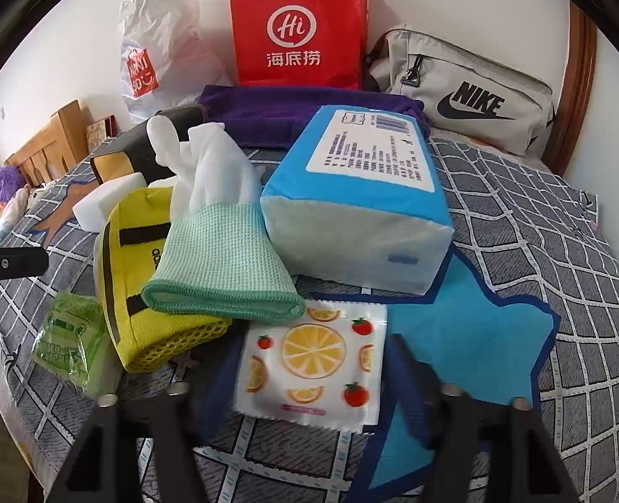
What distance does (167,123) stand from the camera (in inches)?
5.54

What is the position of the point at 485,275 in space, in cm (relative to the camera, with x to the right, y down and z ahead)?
(11.9, 1.4, 14.5)

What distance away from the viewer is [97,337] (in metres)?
0.09

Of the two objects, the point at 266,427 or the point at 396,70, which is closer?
the point at 266,427

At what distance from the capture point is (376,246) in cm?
11.8

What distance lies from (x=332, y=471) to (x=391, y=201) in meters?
0.12

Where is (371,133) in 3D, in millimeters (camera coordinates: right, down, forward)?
(41, -80, 159)

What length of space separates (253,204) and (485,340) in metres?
0.15

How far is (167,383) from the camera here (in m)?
0.10

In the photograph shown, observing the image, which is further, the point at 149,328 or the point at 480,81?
the point at 480,81

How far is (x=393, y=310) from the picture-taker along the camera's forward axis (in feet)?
0.42

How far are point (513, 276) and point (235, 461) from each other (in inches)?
7.69

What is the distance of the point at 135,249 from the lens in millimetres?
124

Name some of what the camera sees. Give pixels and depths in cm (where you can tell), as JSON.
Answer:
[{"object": "big blue tissue pack", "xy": [360, 204], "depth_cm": 10.6}, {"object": "yellow mesh pouch", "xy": [137, 287]}, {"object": "fruit-print packet", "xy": [314, 366], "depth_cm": 10.8}, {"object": "table", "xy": [562, 196]}]

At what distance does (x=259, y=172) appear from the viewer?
0.756 feet

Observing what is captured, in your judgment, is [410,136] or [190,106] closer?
[410,136]

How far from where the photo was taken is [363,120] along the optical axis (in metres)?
0.17
